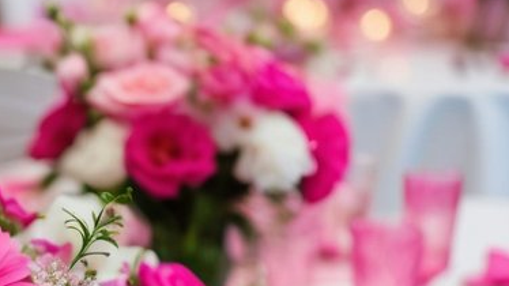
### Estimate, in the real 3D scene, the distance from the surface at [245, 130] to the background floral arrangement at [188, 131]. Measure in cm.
Close to 6.2 centimetres.

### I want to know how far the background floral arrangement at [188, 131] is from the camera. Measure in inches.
That's 97.6 inches.

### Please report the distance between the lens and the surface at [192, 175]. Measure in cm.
It's about 246.1 centimetres away.

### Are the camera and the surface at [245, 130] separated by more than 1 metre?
Yep.

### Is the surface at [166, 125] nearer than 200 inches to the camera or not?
Yep.

